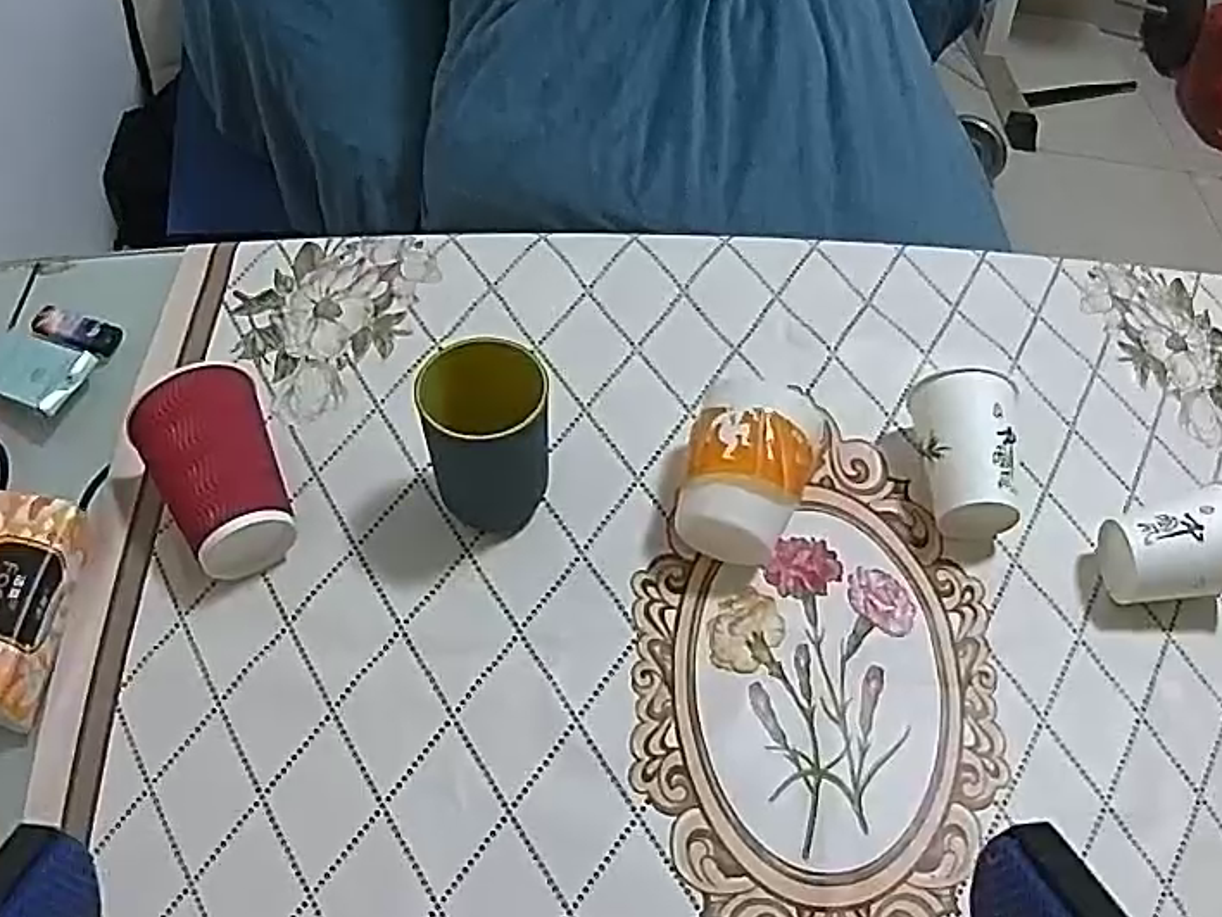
> If the white cup at x=960, y=410 were packed so it is in the same image column as the dark green cup at x=482, y=385, would that mean pushing it right?
no
> Is it untrue that the red paper cup at x=202, y=441 is not right of the dark green cup at x=482, y=385?
no
> For a vector drawn from the red paper cup at x=202, y=441 to the white cup at x=960, y=410 in image coordinates, does its horizontal component point right or left?
right
